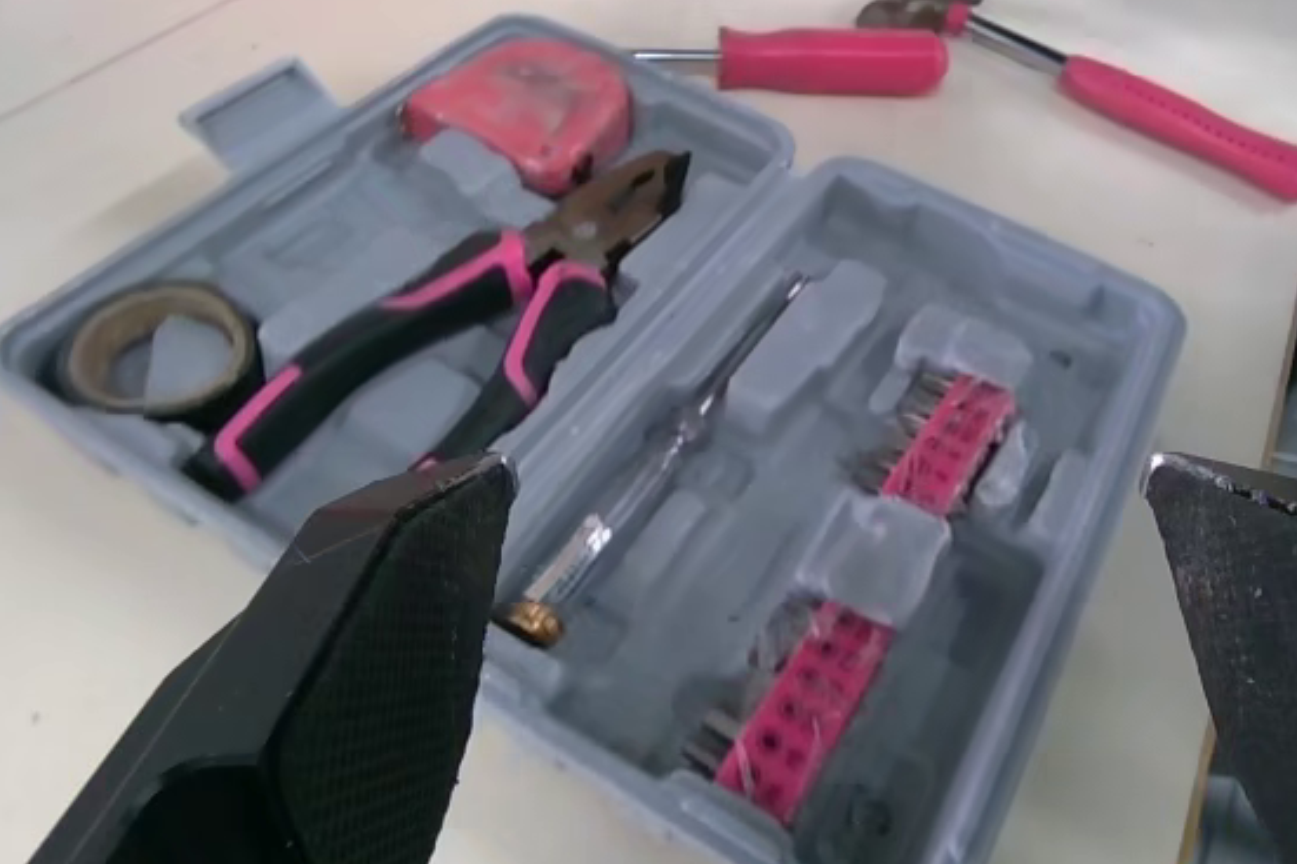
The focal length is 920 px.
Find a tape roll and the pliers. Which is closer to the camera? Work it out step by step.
Tape roll: pixel (130, 314), depth ≈ 22.2 cm
Pliers: pixel (549, 267), depth ≈ 25.4 cm
Compare the depths: 22.2 < 25.4
Closer: tape roll
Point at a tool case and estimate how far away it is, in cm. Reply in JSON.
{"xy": [335, 208], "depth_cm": 26.1}
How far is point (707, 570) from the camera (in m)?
0.210
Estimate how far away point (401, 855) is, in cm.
7.1
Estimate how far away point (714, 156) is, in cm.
29.6
